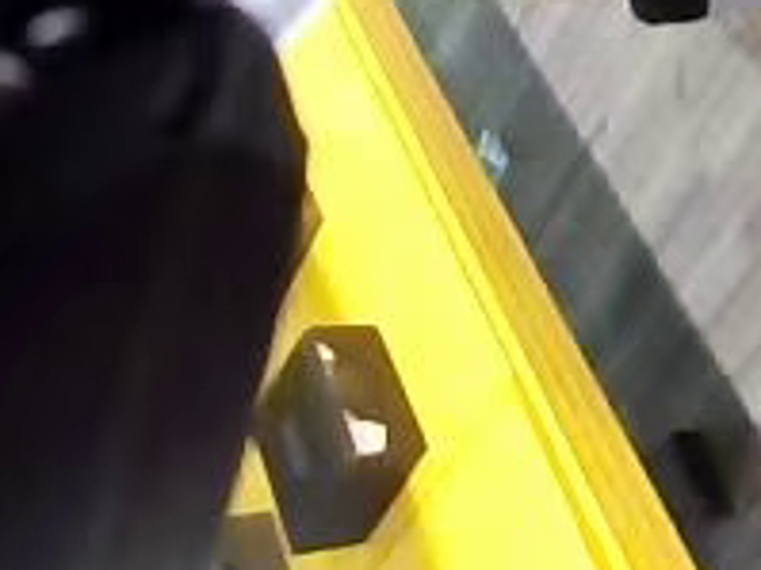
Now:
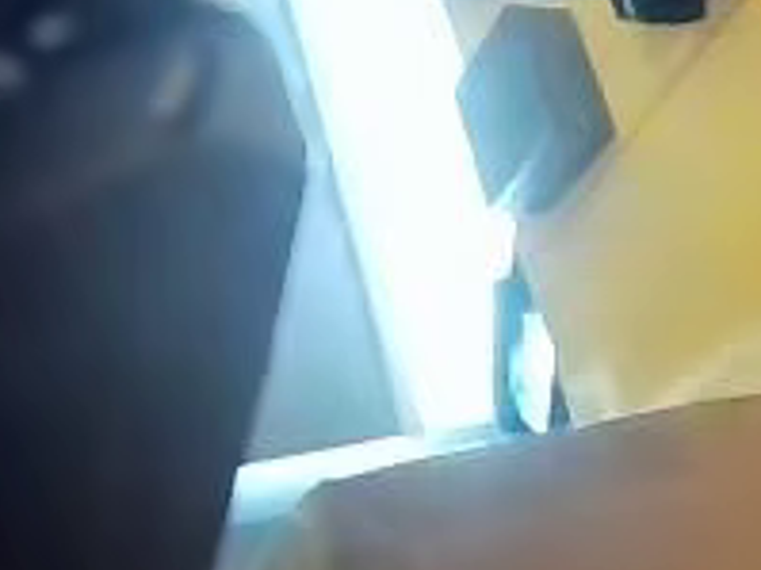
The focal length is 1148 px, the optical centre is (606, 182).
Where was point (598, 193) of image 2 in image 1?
out of view
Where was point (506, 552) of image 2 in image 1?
out of view
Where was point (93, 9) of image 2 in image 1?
on the gripper
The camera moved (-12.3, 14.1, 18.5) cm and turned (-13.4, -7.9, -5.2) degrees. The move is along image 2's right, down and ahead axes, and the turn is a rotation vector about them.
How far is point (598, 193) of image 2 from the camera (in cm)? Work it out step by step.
In image 1: out of view, so can't triangulate
Depth by eye: about 76.1 cm
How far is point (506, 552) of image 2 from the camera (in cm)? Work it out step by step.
In image 1: out of view, so can't triangulate
Depth by eye: about 39.9 cm
